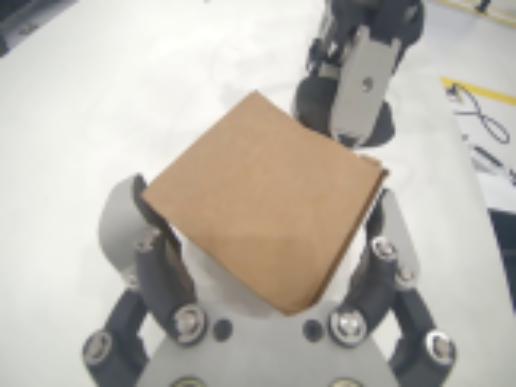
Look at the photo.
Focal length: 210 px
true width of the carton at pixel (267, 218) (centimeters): 8.6
